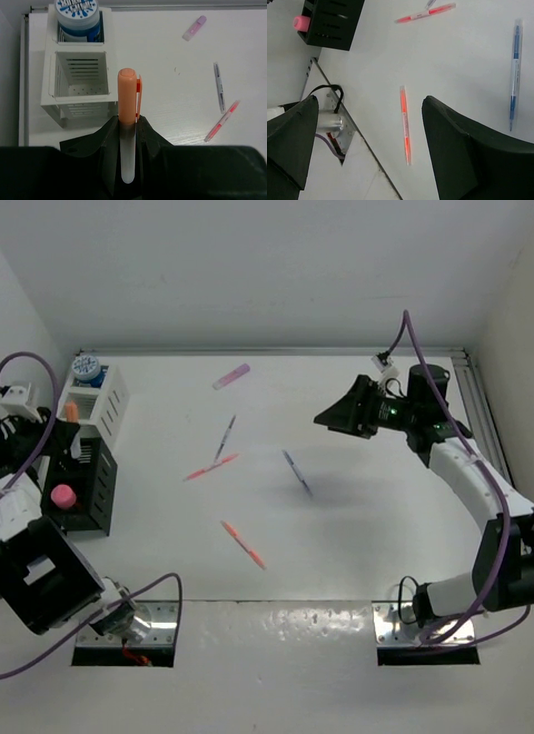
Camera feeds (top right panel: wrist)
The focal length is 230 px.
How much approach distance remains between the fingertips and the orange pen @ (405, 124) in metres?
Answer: 0.130 meters.
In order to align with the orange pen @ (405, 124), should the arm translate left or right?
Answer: Right.
